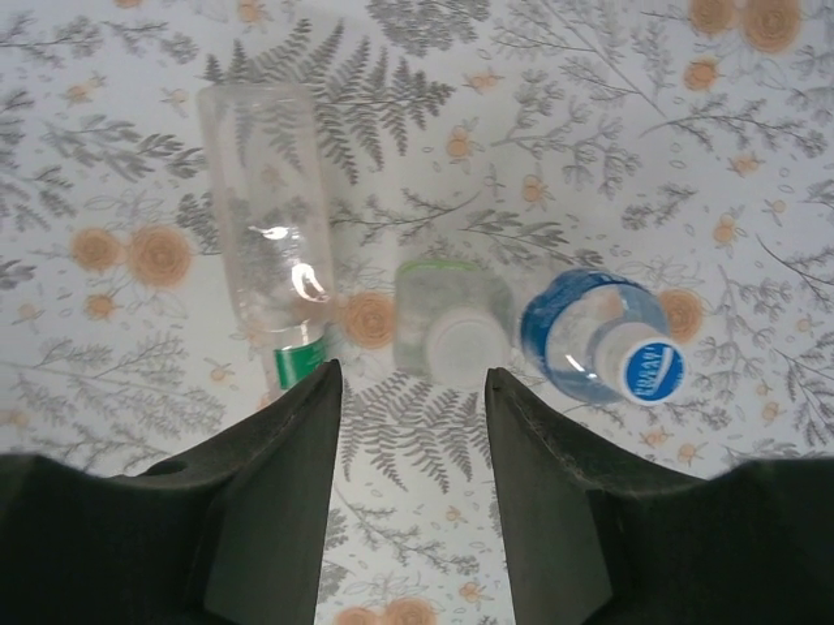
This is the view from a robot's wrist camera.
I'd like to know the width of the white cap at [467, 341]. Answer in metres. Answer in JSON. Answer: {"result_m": 0.033}
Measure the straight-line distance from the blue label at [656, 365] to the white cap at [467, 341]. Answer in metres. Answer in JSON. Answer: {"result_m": 0.076}
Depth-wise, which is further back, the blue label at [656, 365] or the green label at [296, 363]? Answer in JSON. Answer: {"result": "green label"}
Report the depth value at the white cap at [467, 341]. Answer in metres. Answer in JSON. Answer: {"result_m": 0.197}
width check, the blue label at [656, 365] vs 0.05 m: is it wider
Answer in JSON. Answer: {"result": false}
